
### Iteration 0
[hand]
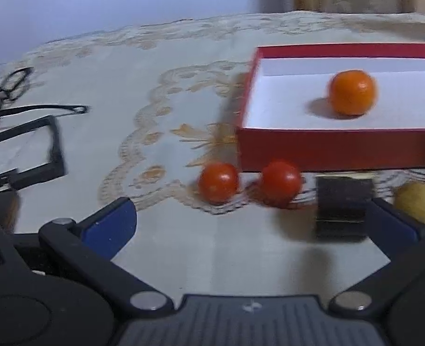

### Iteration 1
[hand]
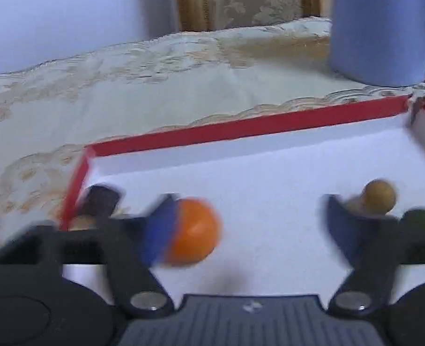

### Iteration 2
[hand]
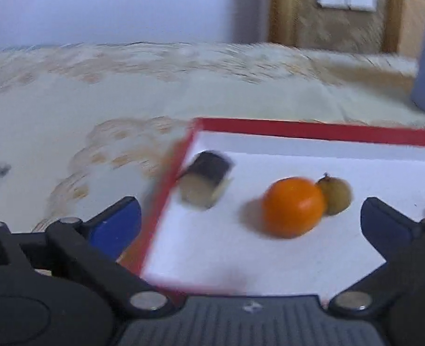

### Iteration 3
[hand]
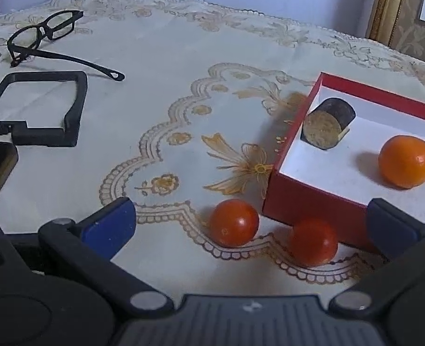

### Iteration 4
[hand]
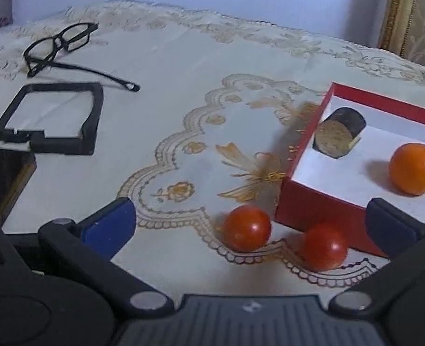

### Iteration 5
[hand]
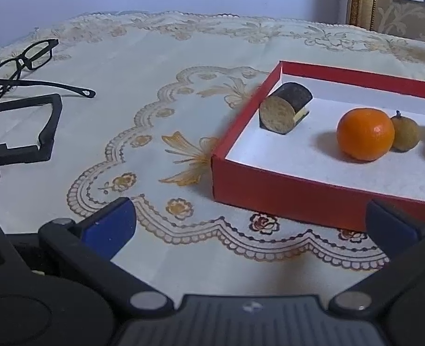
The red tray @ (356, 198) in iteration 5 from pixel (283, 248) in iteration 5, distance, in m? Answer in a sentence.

The vector from the red tray @ (356, 198) in iteration 5 to pixel (283, 248) in iteration 5 has a length of 0.048 m.

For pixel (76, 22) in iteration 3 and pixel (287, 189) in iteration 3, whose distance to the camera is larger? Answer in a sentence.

Seen from the camera, of pixel (76, 22) in iteration 3 and pixel (287, 189) in iteration 3 the further one is pixel (76, 22) in iteration 3.

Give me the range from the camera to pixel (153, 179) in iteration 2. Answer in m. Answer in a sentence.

As far as I can tell, pixel (153, 179) in iteration 2 is 0.305 m from the camera.

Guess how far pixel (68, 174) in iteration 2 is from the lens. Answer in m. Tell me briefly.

Pixel (68, 174) in iteration 2 is at a depth of 0.309 m.

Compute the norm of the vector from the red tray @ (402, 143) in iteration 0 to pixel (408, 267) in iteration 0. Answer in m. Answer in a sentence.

As the crow flies, the red tray @ (402, 143) in iteration 0 to pixel (408, 267) in iteration 0 is 0.158 m.

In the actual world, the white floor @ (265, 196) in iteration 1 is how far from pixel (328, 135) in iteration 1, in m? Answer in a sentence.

The direct distance between the white floor @ (265, 196) in iteration 1 and pixel (328, 135) in iteration 1 works out to 0.088 m.

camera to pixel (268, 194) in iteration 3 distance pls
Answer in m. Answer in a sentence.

The camera is separated from pixel (268, 194) in iteration 3 by 0.200 m.

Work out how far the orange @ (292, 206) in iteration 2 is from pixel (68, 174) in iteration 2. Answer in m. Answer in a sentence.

The estimated distance from pixel (68, 174) in iteration 2 to the orange @ (292, 206) in iteration 2 is 0.204 m.

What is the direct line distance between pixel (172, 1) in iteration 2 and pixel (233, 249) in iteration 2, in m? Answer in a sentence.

The segment joining pixel (172, 1) in iteration 2 and pixel (233, 249) in iteration 2 has a length of 0.793 m.

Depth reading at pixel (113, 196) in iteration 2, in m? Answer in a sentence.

The estimated depth of pixel (113, 196) in iteration 2 from the camera is 0.285 m.

